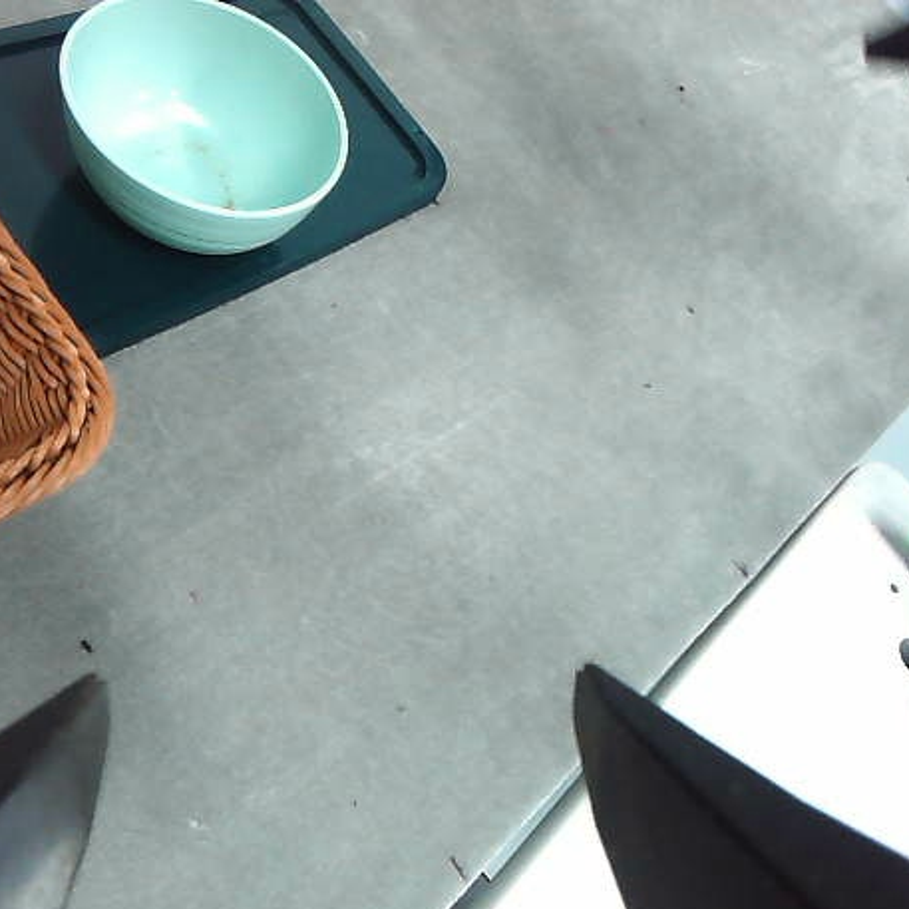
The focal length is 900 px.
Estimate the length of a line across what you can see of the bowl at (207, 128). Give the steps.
Physical size ≈ 12.1 cm
Opposite edges: (68, 127), (347, 127)
Size in the image = 347 - 68 = 279 px
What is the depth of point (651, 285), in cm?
52.5
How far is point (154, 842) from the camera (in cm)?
30.3
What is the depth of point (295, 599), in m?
0.359
